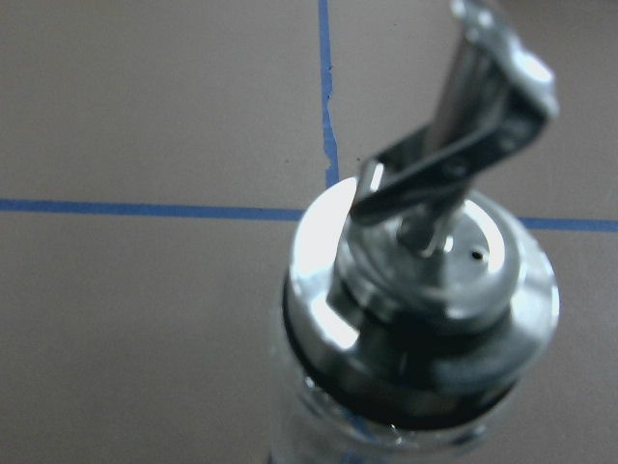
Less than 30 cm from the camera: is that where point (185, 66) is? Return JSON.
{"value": false}
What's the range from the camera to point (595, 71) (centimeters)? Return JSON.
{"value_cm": 45.0}
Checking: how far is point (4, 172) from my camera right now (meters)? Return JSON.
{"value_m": 0.305}
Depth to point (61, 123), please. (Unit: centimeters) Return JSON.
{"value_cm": 33.8}
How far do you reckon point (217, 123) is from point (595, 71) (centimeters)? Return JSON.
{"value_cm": 38.2}
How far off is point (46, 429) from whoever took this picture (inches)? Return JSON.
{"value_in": 8.4}
